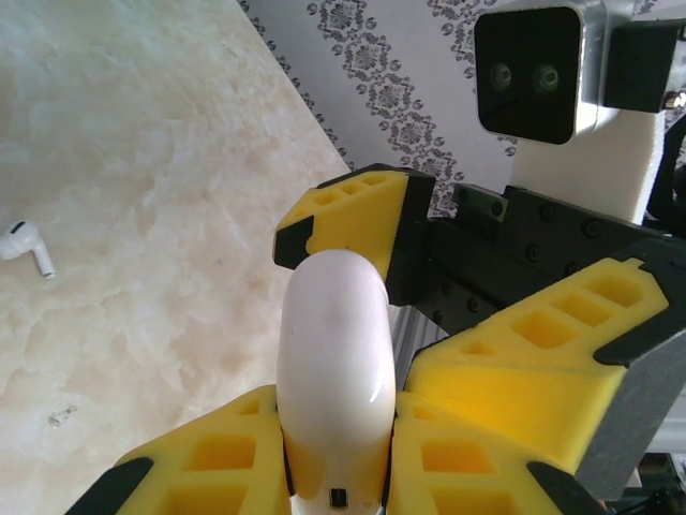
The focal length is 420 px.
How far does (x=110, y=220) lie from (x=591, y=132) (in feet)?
0.874

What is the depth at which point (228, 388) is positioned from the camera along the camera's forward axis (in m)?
0.296

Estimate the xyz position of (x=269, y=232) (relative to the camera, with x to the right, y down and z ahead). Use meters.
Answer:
(-0.061, -0.027, 0.391)

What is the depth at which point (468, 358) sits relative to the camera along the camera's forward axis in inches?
3.40

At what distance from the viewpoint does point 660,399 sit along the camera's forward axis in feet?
0.305

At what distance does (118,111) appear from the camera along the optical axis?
30.6 centimetres

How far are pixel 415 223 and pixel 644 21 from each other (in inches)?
3.90

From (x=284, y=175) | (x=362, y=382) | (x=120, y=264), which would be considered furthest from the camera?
(x=284, y=175)

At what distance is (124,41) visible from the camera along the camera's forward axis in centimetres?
33.5

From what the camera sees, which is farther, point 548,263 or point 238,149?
point 238,149

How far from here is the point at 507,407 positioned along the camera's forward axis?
85 mm

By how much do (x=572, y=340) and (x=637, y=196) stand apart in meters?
0.082

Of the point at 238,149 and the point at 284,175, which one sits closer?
the point at 238,149

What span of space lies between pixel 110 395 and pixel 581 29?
266 millimetres

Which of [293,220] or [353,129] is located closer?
[293,220]

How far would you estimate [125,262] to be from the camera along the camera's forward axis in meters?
0.269

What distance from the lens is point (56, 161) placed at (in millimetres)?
257

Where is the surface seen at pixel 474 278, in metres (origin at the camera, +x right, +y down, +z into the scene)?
(0.058, 0.007, 0.176)

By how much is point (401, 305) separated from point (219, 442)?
0.140 meters

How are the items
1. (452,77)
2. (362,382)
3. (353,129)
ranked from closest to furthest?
(362,382), (452,77), (353,129)

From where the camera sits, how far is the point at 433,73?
1.796 ft

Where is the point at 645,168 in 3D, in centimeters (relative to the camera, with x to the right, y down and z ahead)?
(10.0, -3.0, 13.4)

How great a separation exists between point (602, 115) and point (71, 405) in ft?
0.873
